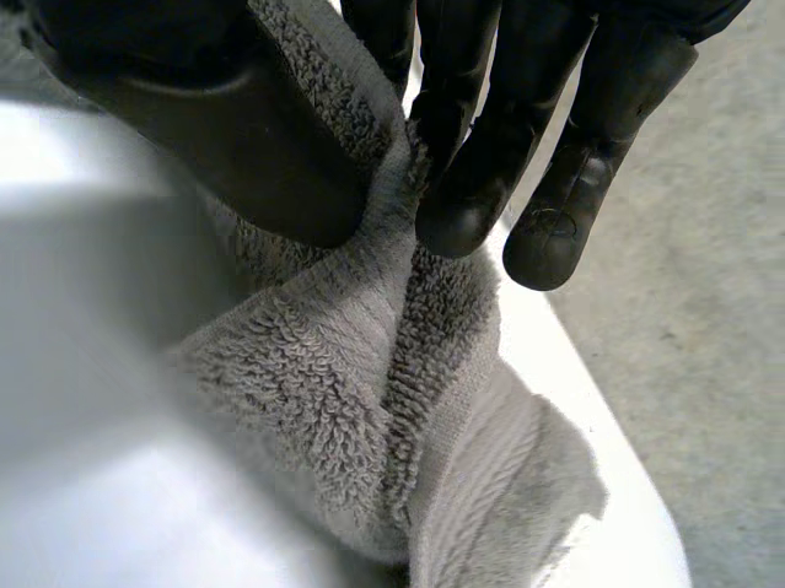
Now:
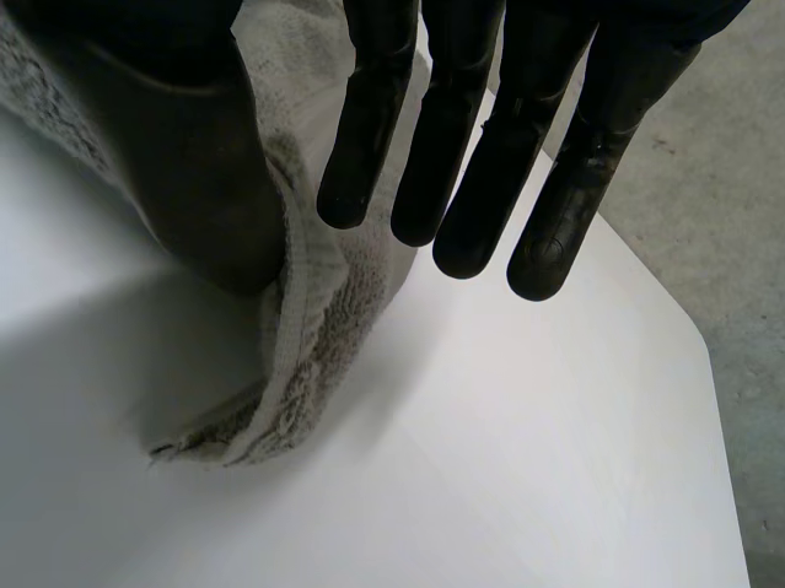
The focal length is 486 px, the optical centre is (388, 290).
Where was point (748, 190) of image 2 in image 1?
[745, 403]
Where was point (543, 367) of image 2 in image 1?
out of view
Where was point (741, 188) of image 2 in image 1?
[738, 399]
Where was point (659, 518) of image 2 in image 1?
out of view
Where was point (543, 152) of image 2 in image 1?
[555, 315]
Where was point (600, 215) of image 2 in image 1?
[598, 388]
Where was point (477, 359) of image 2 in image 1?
out of view
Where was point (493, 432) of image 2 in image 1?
out of view
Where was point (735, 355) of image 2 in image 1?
[707, 560]
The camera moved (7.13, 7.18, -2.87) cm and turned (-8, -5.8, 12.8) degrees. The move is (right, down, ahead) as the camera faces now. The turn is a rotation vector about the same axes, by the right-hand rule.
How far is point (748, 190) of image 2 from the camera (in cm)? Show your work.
Match in image 1: (745, 403)
Lens distortion: small
With the camera's turn undone = (745, 403) rotated by (8, 5.8, -12.8) degrees = (832, 248)
Disparity in x = 832 - 748 = 84 px
Pixels from centre = 832 - 388 = 444 px
Depth = (focal length · move right - pixels from centre · move ahead) / disparity = (486 · 7.13 - 444 · (-2.87)) / 84 = (3465.18 - (-1274.28)) / 84 = 4739.46 / 84 = 56.4 cm
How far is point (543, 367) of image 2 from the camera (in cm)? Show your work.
Match in image 1: out of view, so can't triangulate
Depth by eye ≈ 30.3 cm
